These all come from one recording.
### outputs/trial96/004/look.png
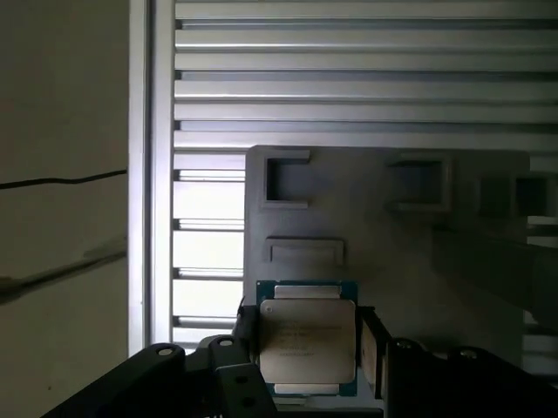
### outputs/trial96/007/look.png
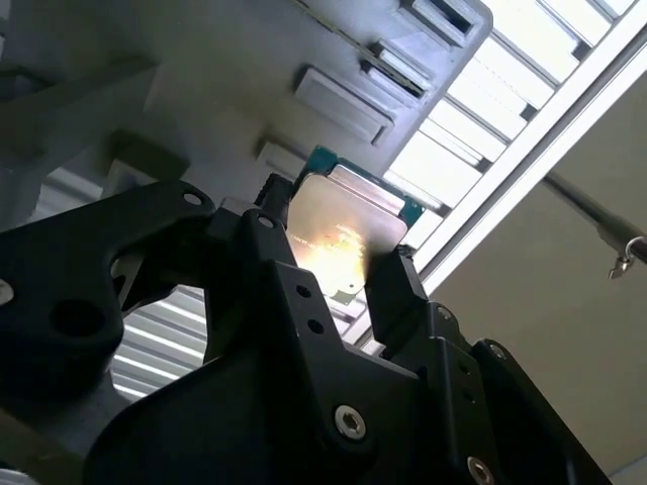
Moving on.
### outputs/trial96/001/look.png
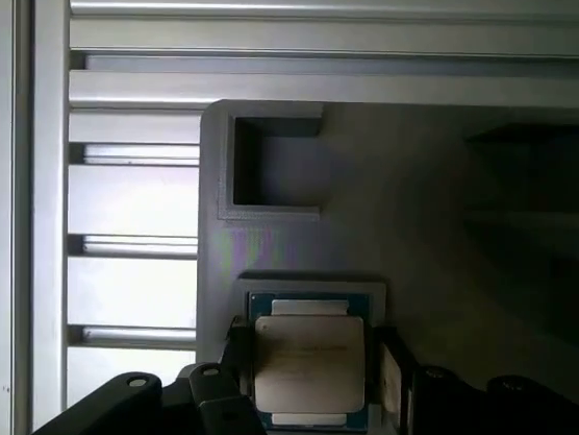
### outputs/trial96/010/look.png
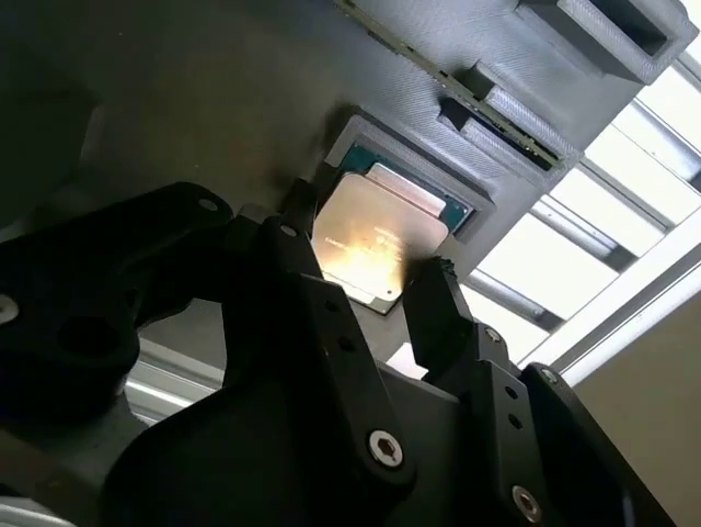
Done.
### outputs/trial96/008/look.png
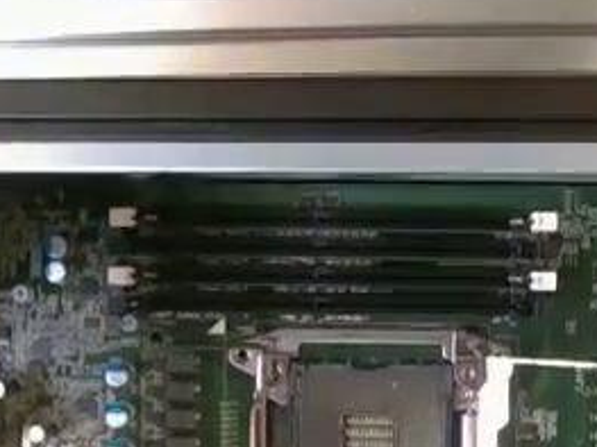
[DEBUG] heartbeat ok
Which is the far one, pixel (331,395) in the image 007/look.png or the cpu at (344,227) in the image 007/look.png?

The cpu at (344,227) in the image 007/look.png, I'd say.

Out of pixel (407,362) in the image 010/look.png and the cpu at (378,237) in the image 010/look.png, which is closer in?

Closer: the cpu at (378,237) in the image 010/look.png

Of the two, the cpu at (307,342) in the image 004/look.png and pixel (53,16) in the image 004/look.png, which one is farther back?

Pixel (53,16) in the image 004/look.png.

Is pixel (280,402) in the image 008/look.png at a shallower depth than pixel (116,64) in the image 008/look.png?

no

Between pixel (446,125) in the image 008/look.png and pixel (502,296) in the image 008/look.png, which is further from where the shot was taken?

Farther: pixel (502,296) in the image 008/look.png

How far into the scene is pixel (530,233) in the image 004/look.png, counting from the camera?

Somewhere near 26.7cm.

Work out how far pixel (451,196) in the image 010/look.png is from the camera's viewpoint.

Around 14.3cm.

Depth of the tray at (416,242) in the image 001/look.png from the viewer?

Maybe 16.8cm.

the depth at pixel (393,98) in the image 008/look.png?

17.8cm from the camera.

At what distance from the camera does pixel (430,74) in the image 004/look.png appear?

The camera is 26.5cm from pixel (430,74) in the image 004/look.png.

